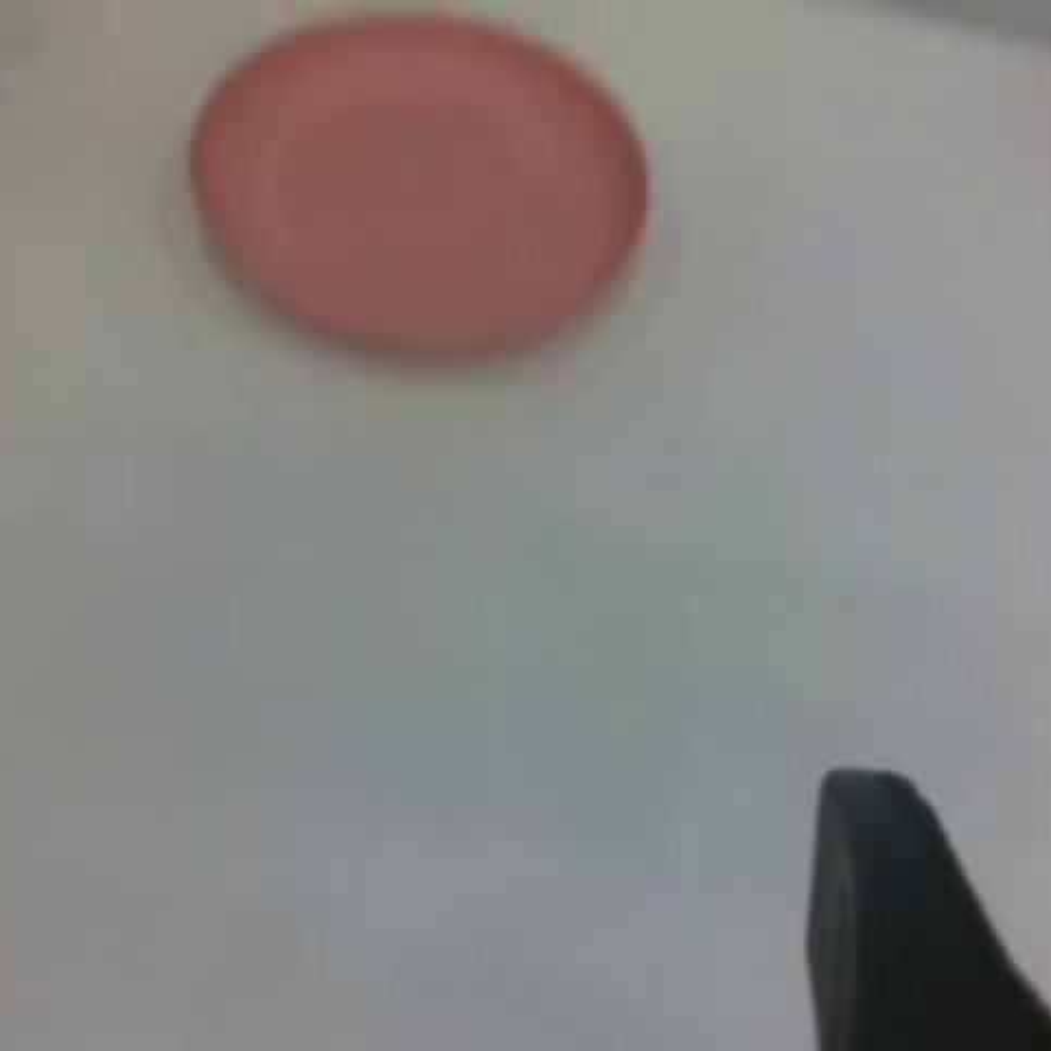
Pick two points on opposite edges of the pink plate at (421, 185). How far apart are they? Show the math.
Physical span ~ 20.4 cm
Edge pixels: (193, 186), (647, 186)
Span in the image = 647 - 193 = 454 px
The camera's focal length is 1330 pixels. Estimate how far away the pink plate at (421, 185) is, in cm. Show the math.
Depth = focal length * physical span / span in the image = 1330 * 20.4 / 454 = 59.8 cm
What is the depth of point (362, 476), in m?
0.530
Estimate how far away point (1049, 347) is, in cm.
60.1
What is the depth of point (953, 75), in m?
0.696
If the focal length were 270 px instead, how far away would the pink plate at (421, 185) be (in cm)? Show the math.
Depth = focal length * physical span / span in the image = 270 * 20.4 / 454 = 12.1 cm
